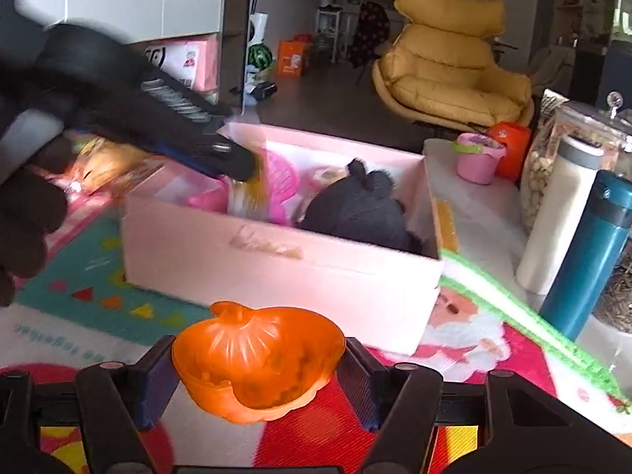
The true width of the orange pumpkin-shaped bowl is 4.7 cm.
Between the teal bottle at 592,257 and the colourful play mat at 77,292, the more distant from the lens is the teal bottle.
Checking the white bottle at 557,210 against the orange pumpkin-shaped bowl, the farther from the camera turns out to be the white bottle.
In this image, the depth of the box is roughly 25.3 cm.
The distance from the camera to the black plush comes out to 27.7 cm.
